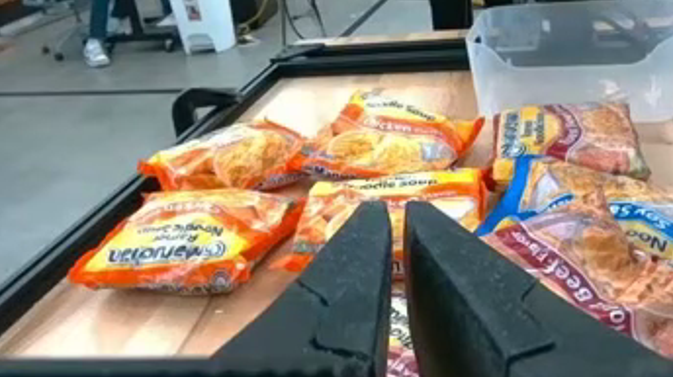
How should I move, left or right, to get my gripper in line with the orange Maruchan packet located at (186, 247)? The answer is left.
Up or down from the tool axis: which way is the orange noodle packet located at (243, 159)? To aim directly at the orange noodle packet located at (243, 159), the end effector must shift, in its own frame, down.
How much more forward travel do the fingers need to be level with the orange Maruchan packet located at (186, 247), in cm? 27 cm.
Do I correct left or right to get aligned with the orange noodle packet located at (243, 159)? left
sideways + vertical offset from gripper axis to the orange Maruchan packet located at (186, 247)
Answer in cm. Move the gripper 11 cm left and 17 cm down.
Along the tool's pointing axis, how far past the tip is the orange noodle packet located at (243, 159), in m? The orange noodle packet located at (243, 159): 0.39 m.
